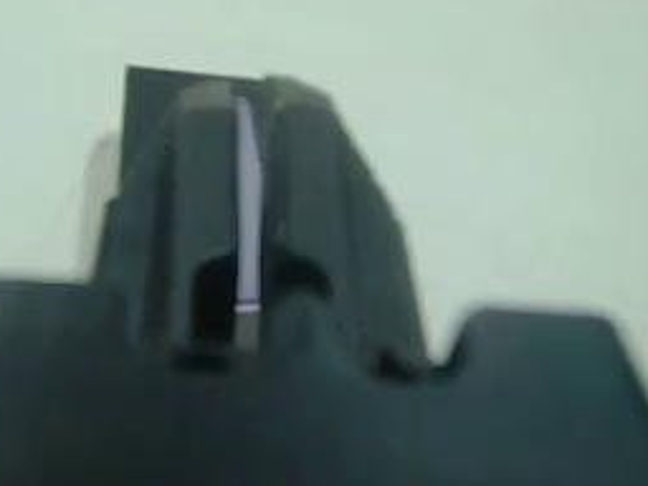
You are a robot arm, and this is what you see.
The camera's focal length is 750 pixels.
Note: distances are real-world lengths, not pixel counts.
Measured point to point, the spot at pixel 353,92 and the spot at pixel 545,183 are 7.8 centimetres apart.
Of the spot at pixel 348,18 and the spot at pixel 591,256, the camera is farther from the spot at pixel 348,18.
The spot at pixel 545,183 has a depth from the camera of 27.1 centimetres.
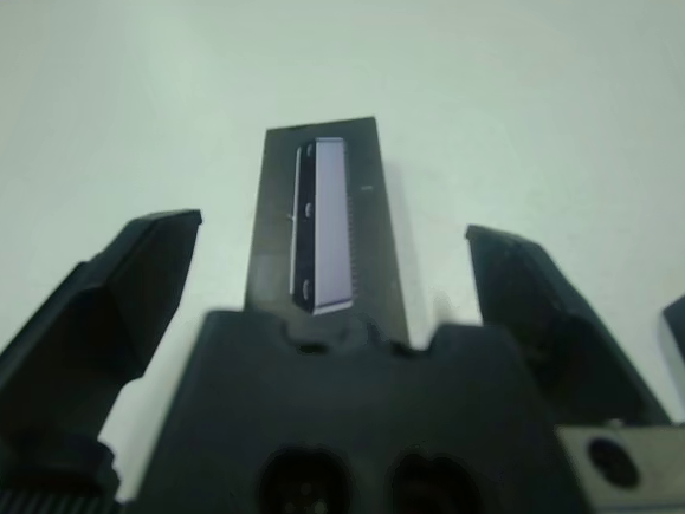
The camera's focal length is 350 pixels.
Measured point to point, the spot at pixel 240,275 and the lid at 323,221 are 4.7 centimetres apart.
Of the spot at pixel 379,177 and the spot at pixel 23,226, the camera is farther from the spot at pixel 23,226.
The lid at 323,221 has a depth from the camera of 13.4 centimetres.
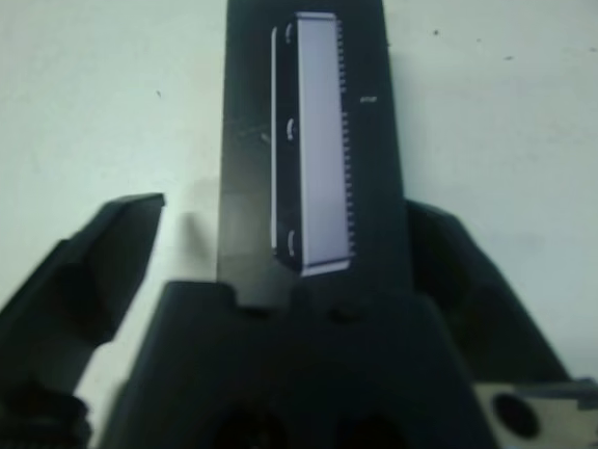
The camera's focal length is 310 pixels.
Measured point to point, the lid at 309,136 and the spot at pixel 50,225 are 11.2 centimetres apart.
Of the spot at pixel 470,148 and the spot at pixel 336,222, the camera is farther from the spot at pixel 470,148.
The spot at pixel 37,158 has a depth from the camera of 12.6 centimetres.
